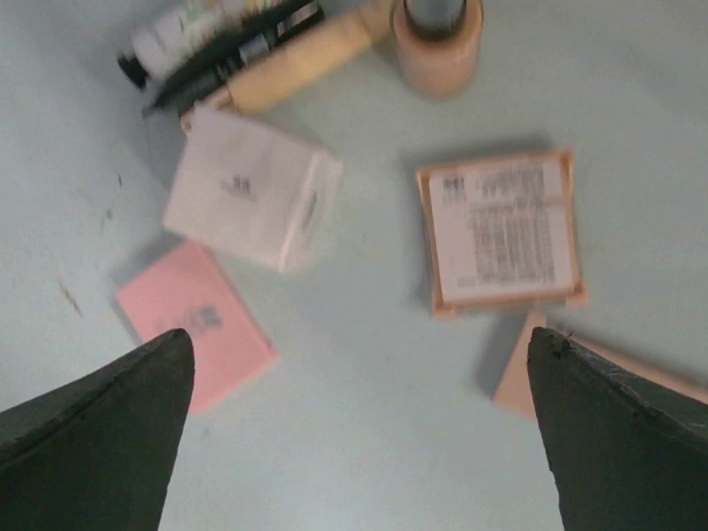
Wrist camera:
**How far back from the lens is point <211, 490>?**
29.3 cm

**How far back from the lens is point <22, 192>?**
30.8 cm

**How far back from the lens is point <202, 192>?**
24.2 cm

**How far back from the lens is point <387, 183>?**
27.7 cm

